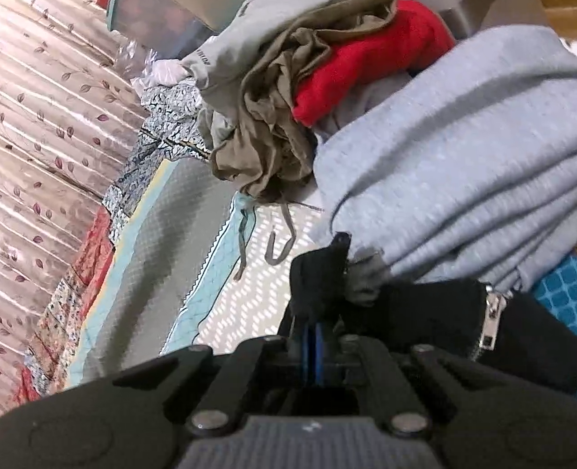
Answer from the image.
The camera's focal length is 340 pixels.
Input: The point at column 178, row 394 vs the point at column 72, row 22: is the first one farther from the camera? Reply YES or NO.
Output: NO.
Input: distance from camera to the point at column 575, row 235? Measure in metres. A rough figure will do. Leave out the unit.
Output: 0.13
Input: Which one is closer to the lens, the point at column 506, row 467 or the point at column 213, row 322, in this image?
Output: point at column 506, row 467
